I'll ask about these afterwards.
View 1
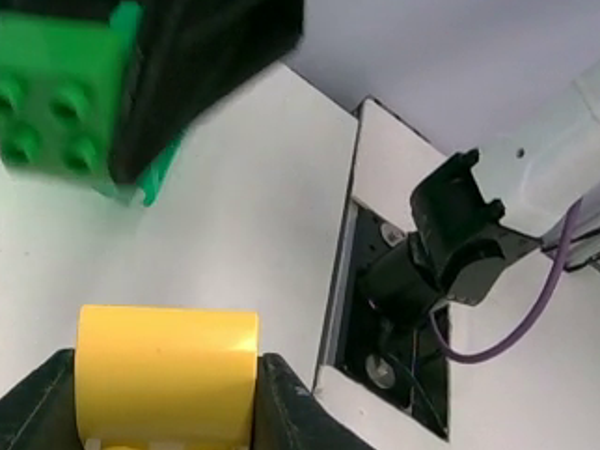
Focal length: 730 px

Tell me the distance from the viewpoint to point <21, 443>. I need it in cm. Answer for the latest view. 8.9
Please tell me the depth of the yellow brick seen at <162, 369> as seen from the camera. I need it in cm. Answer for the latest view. 11.9
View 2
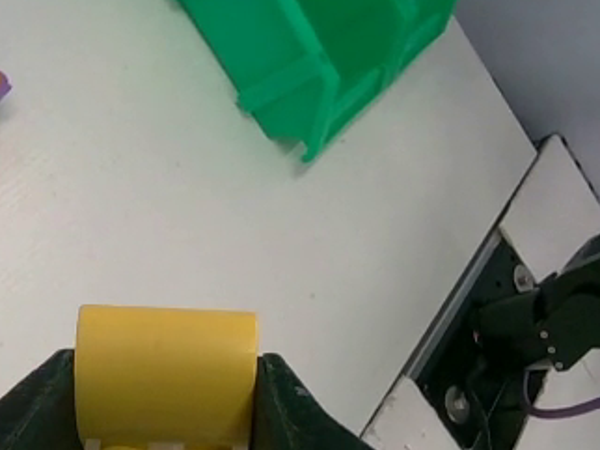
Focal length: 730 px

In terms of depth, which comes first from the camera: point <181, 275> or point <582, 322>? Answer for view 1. point <181, 275>
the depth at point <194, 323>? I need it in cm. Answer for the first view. 12.2
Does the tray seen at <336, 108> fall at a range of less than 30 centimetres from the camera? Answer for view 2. No
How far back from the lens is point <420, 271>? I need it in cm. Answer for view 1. 57.8
